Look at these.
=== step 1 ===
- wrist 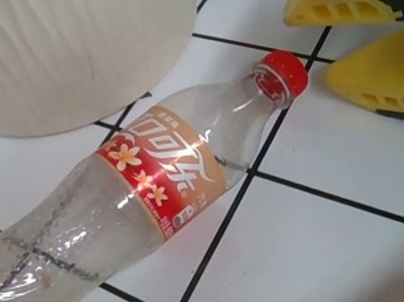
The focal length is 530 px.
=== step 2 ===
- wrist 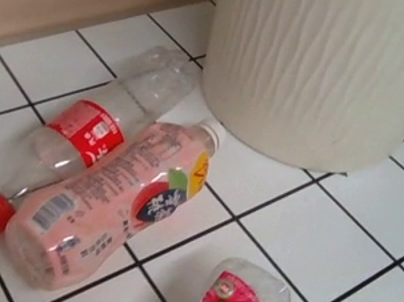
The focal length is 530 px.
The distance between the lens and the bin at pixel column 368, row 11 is 39.3 cm.
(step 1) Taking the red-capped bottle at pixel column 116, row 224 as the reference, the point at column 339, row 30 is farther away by 12.6 cm.
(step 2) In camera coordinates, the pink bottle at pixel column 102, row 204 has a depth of 36.6 cm.
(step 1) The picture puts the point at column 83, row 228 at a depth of 25.3 cm.
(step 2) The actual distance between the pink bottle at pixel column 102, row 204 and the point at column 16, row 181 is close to 9.3 cm.
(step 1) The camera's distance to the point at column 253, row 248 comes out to 29.0 cm.
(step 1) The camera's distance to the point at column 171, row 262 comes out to 29.1 cm.
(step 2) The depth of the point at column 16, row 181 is 41.2 cm.
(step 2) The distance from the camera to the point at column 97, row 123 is 42.2 cm.
